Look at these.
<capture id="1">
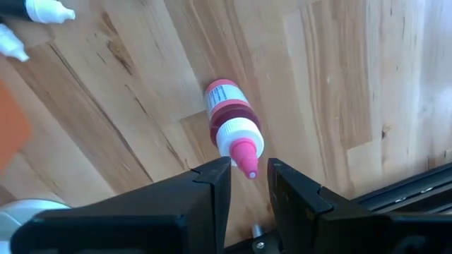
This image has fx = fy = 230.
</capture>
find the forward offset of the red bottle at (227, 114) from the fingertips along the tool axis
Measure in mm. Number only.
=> 41
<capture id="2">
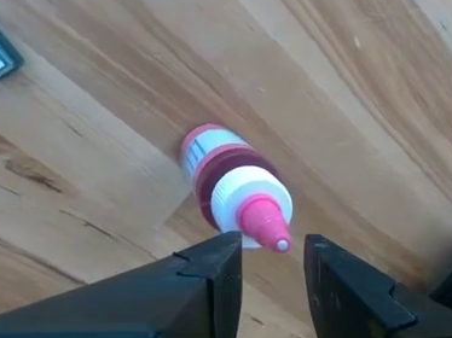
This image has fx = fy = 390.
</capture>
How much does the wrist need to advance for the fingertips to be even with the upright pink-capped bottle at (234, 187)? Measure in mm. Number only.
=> 27
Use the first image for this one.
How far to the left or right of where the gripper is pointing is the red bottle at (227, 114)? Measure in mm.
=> left: 12
